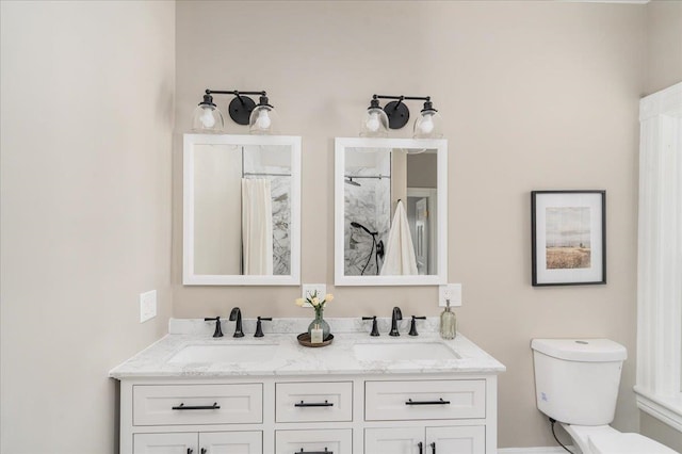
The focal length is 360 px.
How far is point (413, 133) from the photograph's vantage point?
1932 millimetres

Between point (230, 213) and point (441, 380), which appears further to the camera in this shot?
point (230, 213)

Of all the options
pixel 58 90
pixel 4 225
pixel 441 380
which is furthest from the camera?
pixel 441 380

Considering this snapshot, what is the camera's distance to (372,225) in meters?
1.95

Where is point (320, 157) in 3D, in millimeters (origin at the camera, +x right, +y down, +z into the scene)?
(-115, -387, 1972)

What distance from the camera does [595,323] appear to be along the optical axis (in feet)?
6.68

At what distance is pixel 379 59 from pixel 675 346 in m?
2.22

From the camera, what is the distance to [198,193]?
195 cm

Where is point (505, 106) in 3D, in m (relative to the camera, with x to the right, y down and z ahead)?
(0.93, -0.69, 2.02)

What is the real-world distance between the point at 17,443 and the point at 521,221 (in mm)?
2251

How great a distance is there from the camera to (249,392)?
1.42 metres

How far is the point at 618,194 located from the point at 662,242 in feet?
1.08

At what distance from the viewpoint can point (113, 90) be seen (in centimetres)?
138

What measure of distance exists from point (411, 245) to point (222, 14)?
5.40 feet

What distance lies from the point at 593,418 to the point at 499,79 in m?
1.86

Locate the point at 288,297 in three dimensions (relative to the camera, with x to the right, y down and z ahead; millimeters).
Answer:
(-291, 391, 1962)

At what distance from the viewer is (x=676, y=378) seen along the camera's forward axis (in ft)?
6.20

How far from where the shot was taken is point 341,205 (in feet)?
6.38

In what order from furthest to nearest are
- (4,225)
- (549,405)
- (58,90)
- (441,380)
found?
(549,405)
(441,380)
(58,90)
(4,225)

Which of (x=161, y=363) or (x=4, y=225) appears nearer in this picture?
(x=4, y=225)

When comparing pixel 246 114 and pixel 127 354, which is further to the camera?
pixel 246 114

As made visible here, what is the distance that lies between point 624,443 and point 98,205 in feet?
8.11

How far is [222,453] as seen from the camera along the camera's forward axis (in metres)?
1.41
